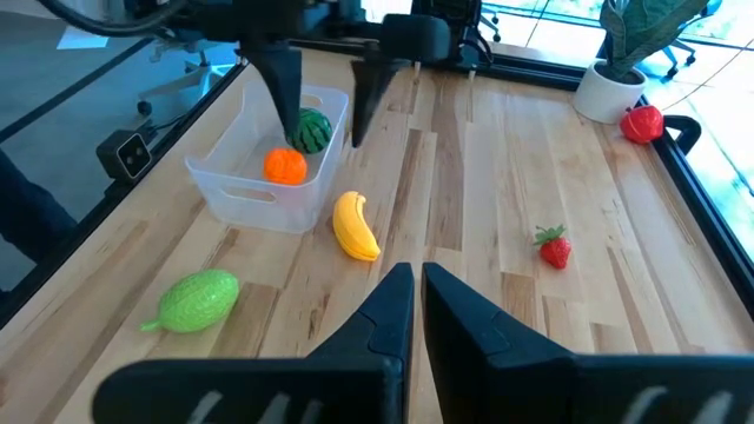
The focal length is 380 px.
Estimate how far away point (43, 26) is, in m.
2.282
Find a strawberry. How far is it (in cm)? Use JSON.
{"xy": [554, 245], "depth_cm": 43.3}
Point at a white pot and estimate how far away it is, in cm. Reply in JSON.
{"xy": [603, 99], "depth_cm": 64.7}
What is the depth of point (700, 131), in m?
0.625
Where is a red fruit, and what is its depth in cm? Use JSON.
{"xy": [642, 123], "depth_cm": 61.6}
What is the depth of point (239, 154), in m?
0.508
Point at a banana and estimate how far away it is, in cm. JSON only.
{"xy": [355, 236], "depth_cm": 41.0}
